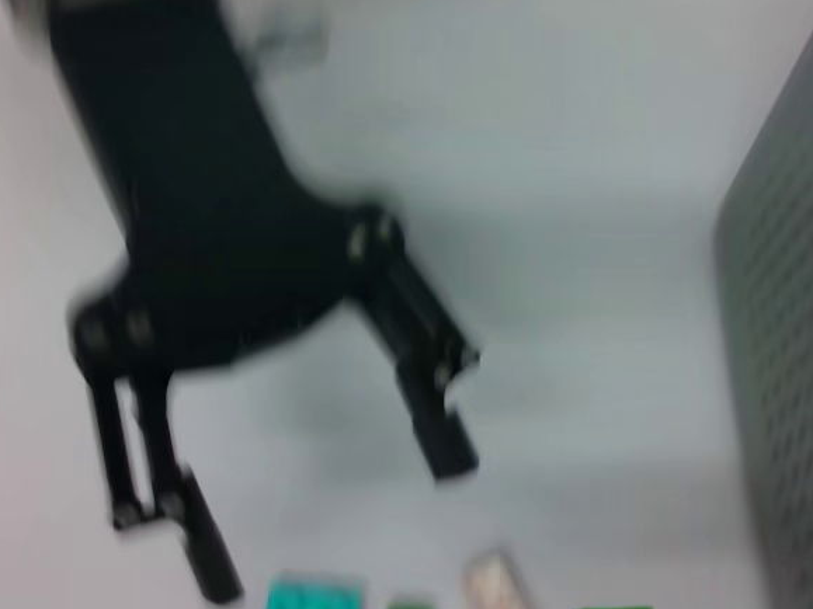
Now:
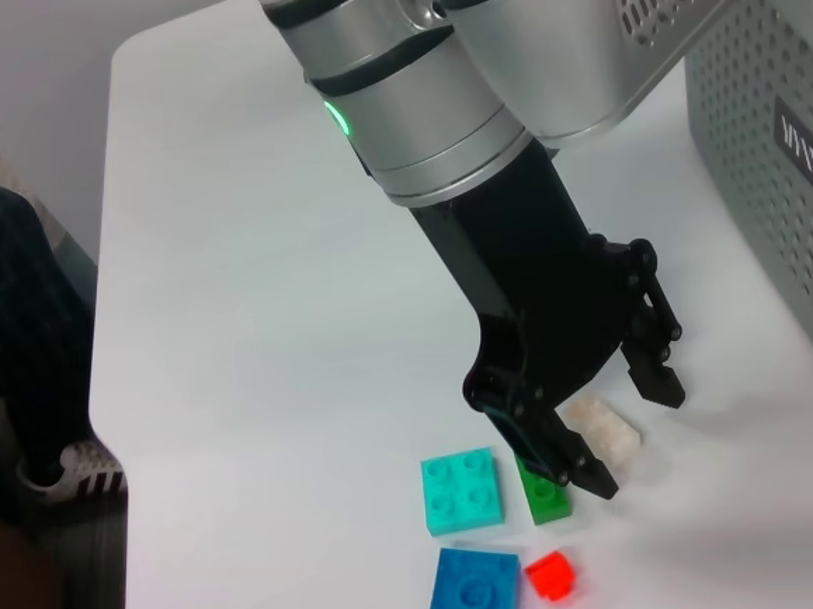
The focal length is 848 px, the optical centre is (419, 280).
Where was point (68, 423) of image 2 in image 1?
out of view
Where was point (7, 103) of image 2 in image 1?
out of view
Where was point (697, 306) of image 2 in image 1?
[674, 437]
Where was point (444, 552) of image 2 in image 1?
out of view
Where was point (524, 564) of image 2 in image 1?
out of view
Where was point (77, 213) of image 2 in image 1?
out of view
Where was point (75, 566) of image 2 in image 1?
out of view
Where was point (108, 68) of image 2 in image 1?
out of view
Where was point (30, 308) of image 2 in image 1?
out of view
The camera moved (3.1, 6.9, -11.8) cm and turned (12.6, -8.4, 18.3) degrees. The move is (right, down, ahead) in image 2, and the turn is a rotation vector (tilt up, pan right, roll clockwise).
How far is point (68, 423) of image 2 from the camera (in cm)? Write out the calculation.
Same point in image 1: out of view, so can't triangulate
Depth: about 134.4 cm
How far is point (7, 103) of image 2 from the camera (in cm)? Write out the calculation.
Same point in image 1: out of view, so can't triangulate
Depth: about 77.9 cm
